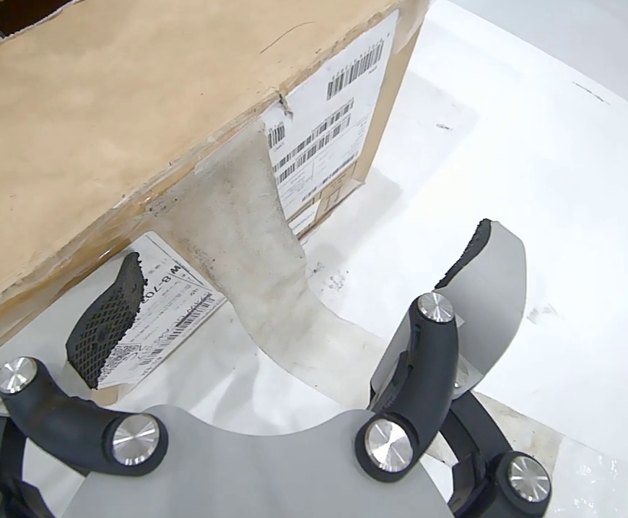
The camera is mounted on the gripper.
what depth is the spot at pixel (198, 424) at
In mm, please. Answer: 65 mm
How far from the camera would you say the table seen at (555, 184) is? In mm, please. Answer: 284 mm
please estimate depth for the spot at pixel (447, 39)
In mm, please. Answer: 331 mm
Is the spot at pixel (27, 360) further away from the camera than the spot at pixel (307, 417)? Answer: no
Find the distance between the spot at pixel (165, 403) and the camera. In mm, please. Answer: 224 mm
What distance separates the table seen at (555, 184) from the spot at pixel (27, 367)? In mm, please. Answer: 338 mm
